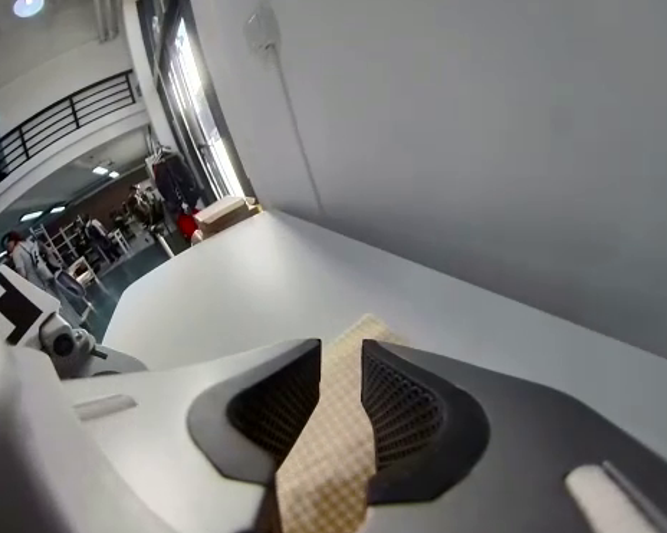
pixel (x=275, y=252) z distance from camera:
49.2 cm
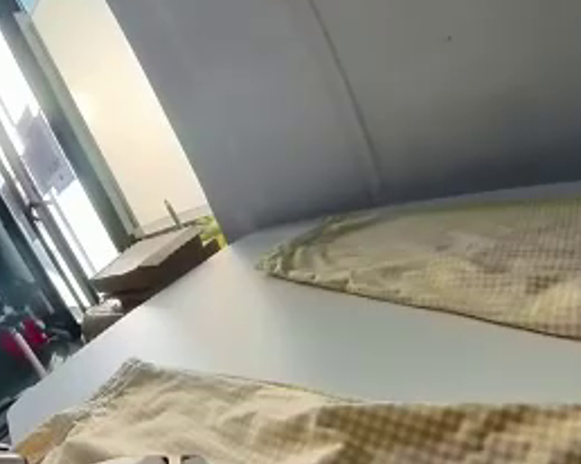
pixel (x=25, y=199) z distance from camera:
188.5 cm
